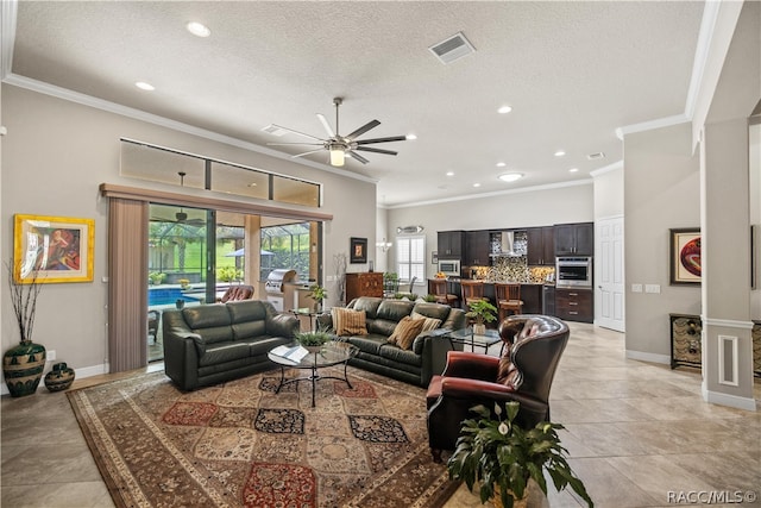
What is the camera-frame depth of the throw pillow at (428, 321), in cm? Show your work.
Edge pixels: (410, 316), (439, 325)
True size across the view ~ 38.8 cm
Size in the image = sqrt((439 - 410)**2 + (325 - 316)**2) = 30 px
Focal length ~ 340 px
Depth = focal length * true size / size in the image = 340 * 38.8 / 30 = 439.7 cm
